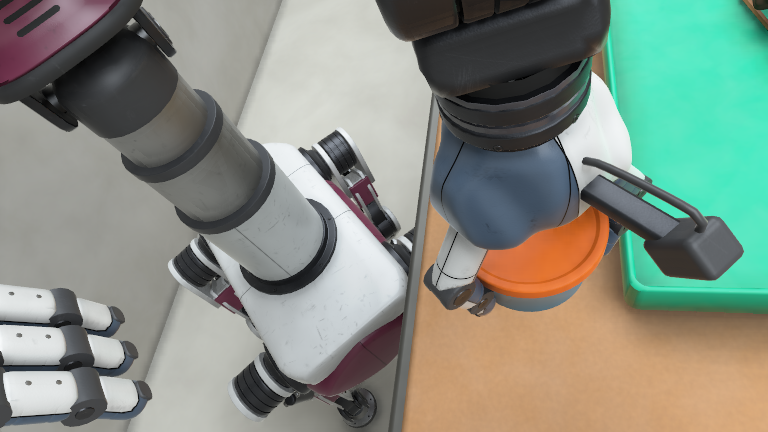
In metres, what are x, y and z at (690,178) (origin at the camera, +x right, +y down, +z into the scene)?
(0.304, -0.037, 0.487)

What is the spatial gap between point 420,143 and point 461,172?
147.8cm

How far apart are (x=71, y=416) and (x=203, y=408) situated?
138.4 centimetres

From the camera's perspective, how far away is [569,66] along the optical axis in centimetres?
16.6

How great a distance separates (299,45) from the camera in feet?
7.034

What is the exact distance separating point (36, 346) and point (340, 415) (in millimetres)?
1197

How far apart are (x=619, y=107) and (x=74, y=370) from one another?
1.830 feet

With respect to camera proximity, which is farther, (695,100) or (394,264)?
(394,264)

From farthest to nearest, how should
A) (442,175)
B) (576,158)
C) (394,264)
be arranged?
(394,264)
(442,175)
(576,158)

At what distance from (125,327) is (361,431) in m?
0.776

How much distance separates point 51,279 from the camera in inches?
49.53

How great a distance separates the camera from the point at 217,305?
3.607ft

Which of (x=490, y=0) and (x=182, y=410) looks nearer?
(x=490, y=0)

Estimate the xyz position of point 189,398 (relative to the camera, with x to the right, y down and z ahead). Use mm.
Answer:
(-574, 539, 1453)

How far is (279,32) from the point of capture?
2239 millimetres

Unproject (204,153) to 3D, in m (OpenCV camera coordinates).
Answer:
(-0.223, -0.078, 0.610)

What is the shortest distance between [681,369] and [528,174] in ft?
1.069

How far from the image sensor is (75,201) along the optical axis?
1326 mm

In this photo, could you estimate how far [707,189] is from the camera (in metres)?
0.477

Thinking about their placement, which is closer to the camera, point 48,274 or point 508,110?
point 508,110

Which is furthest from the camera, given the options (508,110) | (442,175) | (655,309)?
(655,309)

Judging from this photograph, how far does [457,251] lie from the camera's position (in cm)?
25.2

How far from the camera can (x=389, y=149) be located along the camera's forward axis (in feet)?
5.553
